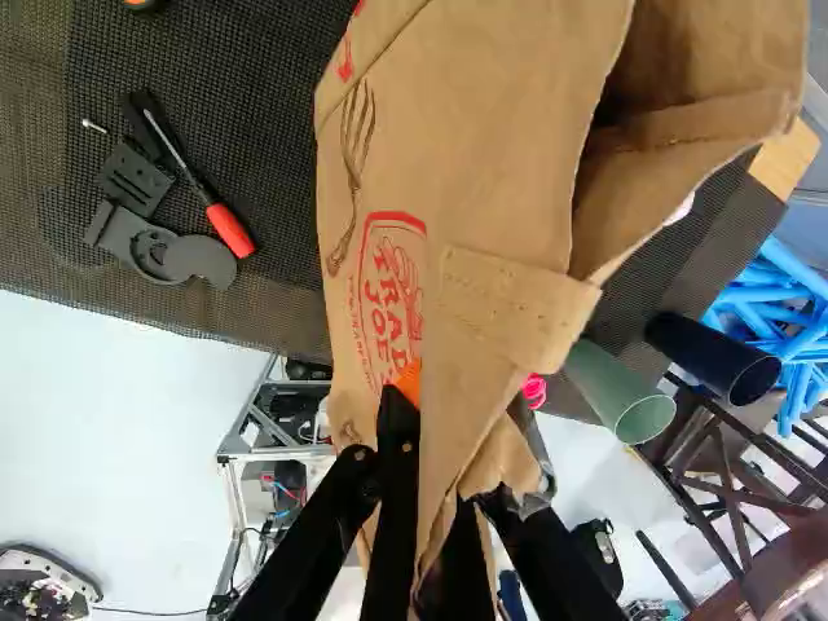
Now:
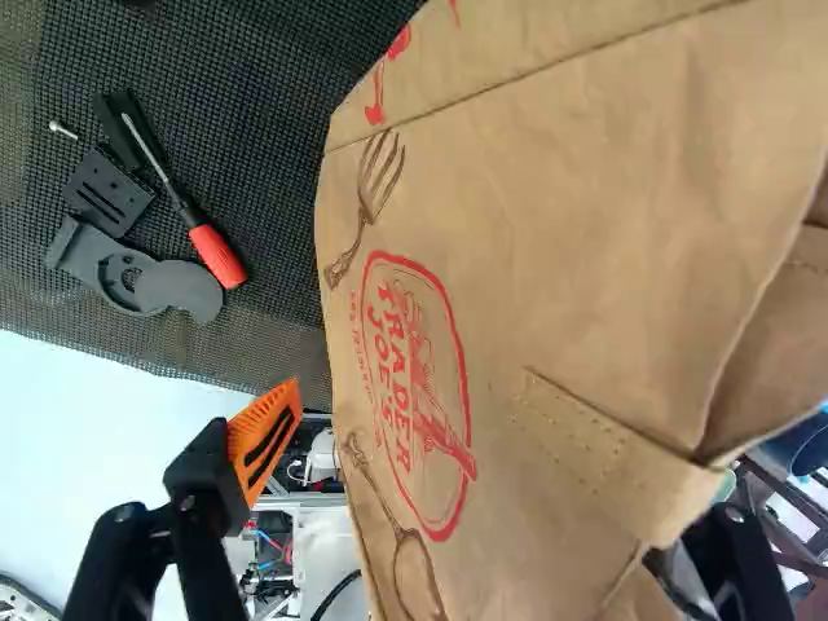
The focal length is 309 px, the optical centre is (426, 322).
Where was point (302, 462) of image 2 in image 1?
[310, 424]
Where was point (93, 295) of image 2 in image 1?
[127, 268]
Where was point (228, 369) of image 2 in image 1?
[243, 328]
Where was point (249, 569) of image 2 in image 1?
[268, 519]
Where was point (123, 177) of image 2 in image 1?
[147, 165]
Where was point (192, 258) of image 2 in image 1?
[208, 232]
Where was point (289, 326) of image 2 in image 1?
[291, 290]
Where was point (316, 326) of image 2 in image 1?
[314, 290]
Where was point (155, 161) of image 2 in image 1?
[174, 149]
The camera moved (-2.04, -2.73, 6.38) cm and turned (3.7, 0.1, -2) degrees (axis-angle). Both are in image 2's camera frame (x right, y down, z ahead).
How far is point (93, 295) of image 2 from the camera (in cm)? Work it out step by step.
Same point in image 1: (127, 268)
Lens distortion: too large to triangulate
Depth by eye: about 32.0 cm
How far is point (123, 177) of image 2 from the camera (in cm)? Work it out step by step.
Same point in image 1: (147, 165)
Lens distortion: too large to triangulate
Depth by eye: about 27.7 cm
